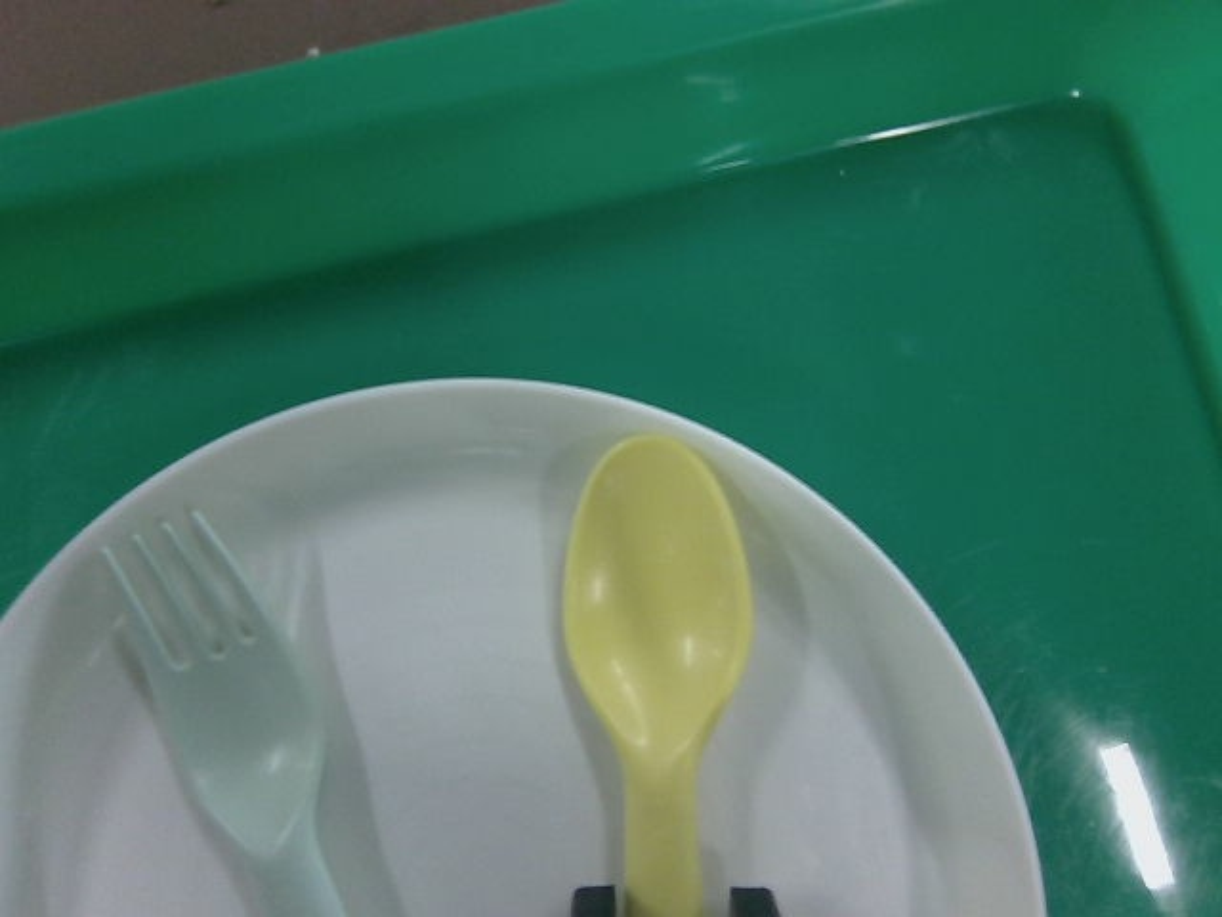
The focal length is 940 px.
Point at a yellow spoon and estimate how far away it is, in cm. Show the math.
Position in the image: (659, 612)
Opposite edges: (573, 675), (741, 675)
Span in the image = 741 − 573 = 168 px
Real span ≈ 3.0 cm
Depth = focal length × real span ÷ span in the image = 940 × 3.0 ÷ 168 = 16.8 cm
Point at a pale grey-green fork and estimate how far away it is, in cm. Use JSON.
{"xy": [230, 726], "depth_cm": 16.4}
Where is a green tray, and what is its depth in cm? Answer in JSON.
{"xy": [917, 287], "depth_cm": 18.9}
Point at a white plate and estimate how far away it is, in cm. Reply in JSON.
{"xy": [440, 572], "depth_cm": 17.3}
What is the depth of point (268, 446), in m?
0.161
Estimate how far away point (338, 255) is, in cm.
18.1
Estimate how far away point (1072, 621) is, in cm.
18.2
